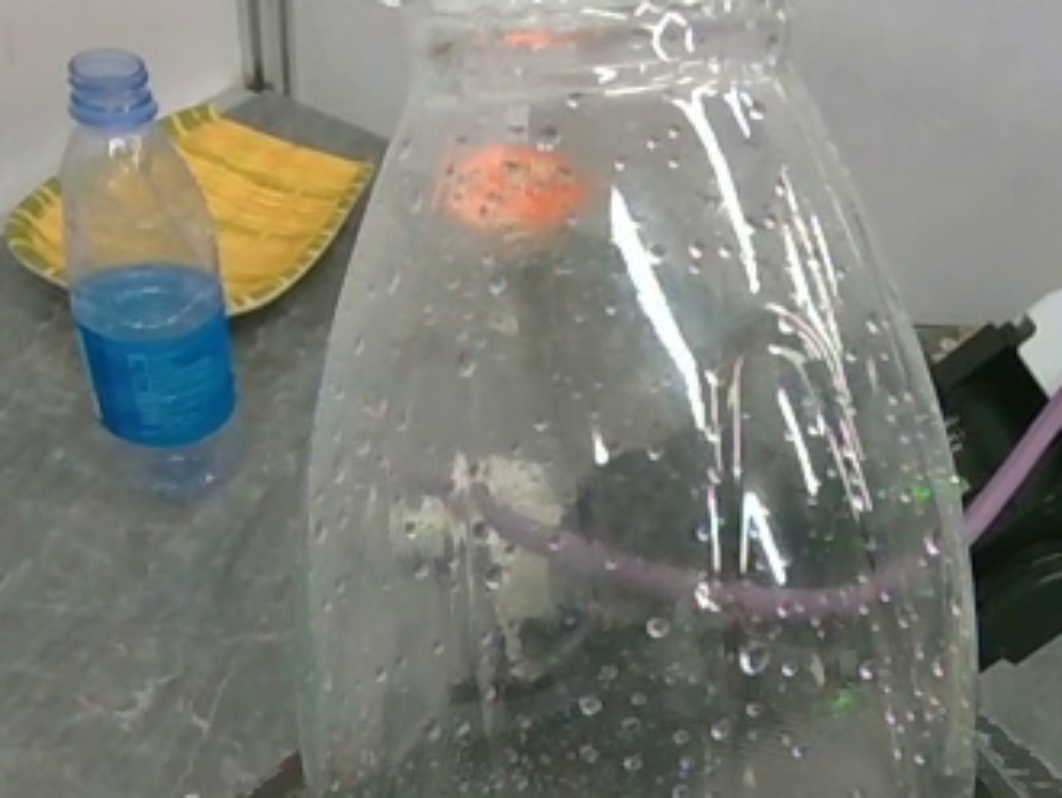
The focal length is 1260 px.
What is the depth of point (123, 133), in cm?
50.6
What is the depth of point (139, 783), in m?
0.528
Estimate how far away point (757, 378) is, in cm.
8.2
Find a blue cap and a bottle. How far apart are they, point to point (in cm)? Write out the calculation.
Blue cap: at (111, 82), depth ≈ 49.4 cm
Bottle: at (139, 233), depth ≈ 53.2 cm
Gap across the image ≈ 5.1 cm
Depth gap = 53.2 - 49.4 = 3.8 cm
Straight-line distance = √(gap across the image² + depth gap²) = √(5.1² + 3.8²) = 6.4 cm
